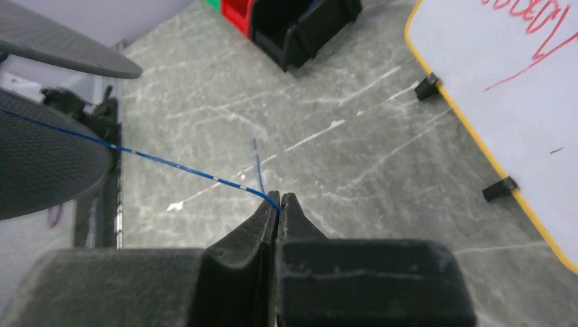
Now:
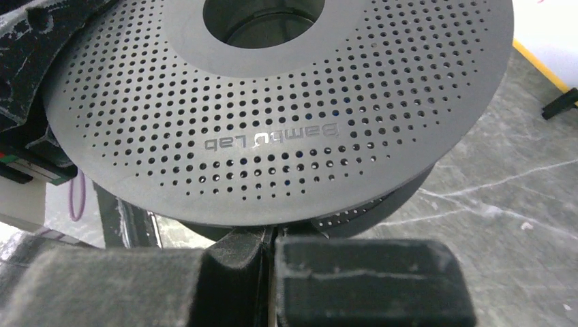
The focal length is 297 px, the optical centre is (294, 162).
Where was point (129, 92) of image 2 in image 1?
moved
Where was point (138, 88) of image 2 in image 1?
moved
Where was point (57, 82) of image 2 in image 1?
moved
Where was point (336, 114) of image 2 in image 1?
moved
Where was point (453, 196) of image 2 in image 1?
hidden
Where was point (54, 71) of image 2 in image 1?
moved
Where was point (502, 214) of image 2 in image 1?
hidden
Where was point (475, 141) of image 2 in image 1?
[420, 211]
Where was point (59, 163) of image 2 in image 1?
moved
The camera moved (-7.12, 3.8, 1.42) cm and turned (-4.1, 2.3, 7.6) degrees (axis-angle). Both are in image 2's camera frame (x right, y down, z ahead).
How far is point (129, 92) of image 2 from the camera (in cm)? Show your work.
In image 1: it moved, so can't triangulate
Depth ~ 11.3 cm
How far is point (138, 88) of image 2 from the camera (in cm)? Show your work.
In image 1: it moved, so can't triangulate
Depth ~ 11.5 cm
